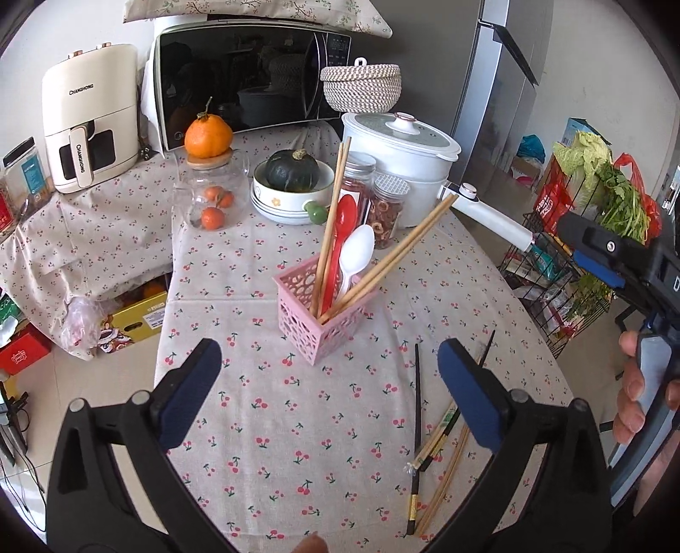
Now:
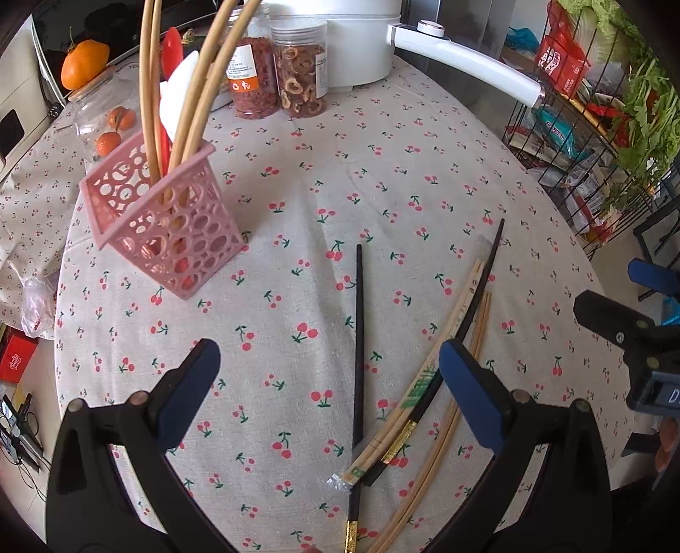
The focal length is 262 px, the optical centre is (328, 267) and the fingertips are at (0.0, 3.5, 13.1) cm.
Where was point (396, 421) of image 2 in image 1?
[437, 434]
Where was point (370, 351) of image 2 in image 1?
[422, 399]
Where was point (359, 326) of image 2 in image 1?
[417, 387]
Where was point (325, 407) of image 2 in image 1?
[401, 428]
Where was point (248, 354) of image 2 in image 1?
[357, 400]
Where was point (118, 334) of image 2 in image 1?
[251, 381]
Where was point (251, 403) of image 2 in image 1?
[359, 426]
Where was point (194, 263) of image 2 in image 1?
[330, 345]
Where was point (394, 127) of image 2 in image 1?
[434, 265]
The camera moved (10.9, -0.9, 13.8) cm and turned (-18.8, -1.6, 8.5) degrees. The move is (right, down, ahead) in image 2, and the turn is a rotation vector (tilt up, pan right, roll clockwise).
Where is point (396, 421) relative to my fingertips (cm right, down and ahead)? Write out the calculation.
Match in image 1: (437, 434)
Lens distortion: too large to triangulate
Depth by eye ≈ 13.6 cm
Right of the camera ≈ 4.2 cm
Down from the camera ≈ 9.4 cm
Offset = (right, down, depth) - fingertips = (4.2, 9.4, 13.6) - (0.0, 3.5, 13.1) = (4.2, 5.9, 0.5) cm
Between the fingers? no
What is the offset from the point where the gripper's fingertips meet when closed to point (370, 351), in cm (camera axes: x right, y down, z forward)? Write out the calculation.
Match in image 1: (422, 399)
Lens distortion: too large to triangulate
Depth by eye ≈ 16.2 cm
Right of the camera ≈ 2.7 cm
Down from the camera ≈ 5.4 cm
Offset = (right, down, depth) - fingertips = (2.7, 5.4, 16.2) - (0.0, 3.5, 13.1) = (2.7, 1.9, 3.1) cm
Between the fingers? no
